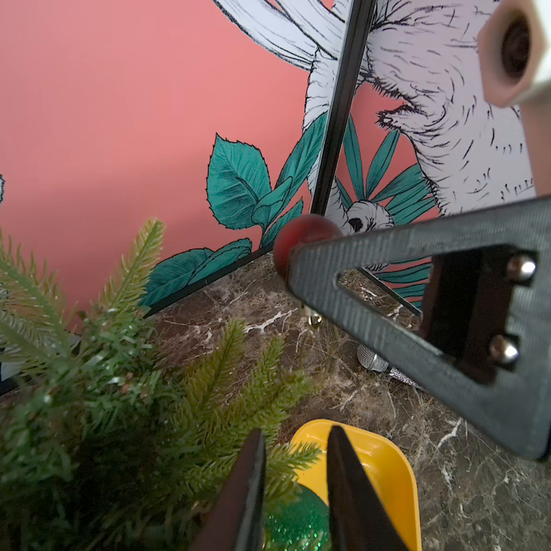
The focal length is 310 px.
What's the remaining forward stroke to the yellow rounded plastic tray seen at <380, 456>? Give it in millimetres. Say it as you would aloud.
Answer: Two hundred six millimetres.
Shift needed to aim at the yellow rounded plastic tray seen at <380, 456>, excluding any forward motion? Give it in millimetres. Say it as you would aloud.
Answer: Right: one hundred eighteen millimetres, then down: three hundred twenty millimetres.
Are my finger tips less than 40 millimetres off from the glittery green ornament seen at <298, 526>?
Answer: No.
